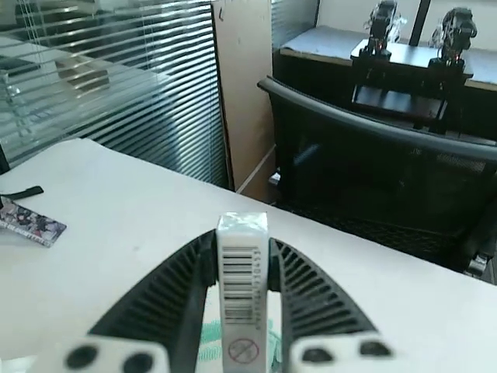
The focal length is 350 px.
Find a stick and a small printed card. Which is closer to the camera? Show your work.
Stick: at (242, 288), depth ≈ 12.8 cm
Small printed card: at (31, 221), depth ≈ 55.8 cm
Compare the depths: 12.8 < 55.8
Answer: stick
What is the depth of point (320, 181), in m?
0.757
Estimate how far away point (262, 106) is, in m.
1.488
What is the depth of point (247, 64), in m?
1.305
